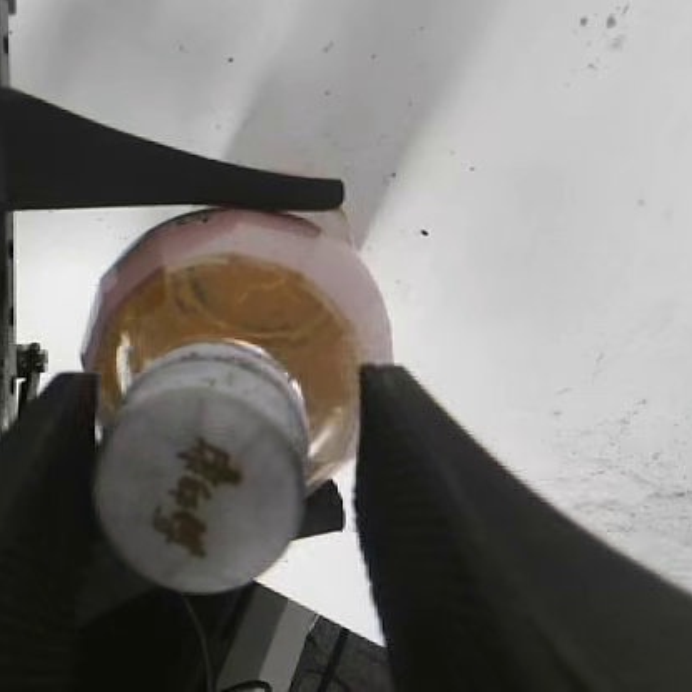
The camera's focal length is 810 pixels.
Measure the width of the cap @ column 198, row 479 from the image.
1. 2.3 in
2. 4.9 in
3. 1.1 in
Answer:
3
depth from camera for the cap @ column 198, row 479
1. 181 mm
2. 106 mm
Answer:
2
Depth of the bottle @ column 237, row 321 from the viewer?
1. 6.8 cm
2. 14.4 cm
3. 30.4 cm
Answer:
2
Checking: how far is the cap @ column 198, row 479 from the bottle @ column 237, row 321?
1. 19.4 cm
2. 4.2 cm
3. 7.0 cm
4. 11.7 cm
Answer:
2
